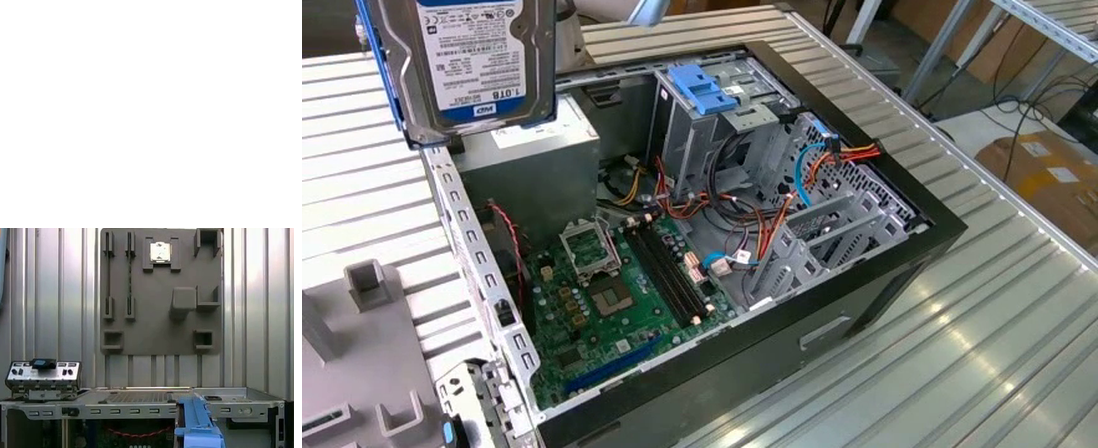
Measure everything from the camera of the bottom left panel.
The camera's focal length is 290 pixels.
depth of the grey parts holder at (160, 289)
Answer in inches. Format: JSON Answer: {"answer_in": 19.7}
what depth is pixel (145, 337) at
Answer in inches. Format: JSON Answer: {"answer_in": 19.6}
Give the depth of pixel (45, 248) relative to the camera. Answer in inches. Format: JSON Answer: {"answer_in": 20.7}
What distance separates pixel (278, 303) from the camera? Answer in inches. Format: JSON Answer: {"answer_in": 19.6}
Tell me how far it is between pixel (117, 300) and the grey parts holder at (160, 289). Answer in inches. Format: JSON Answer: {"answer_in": 3.0}
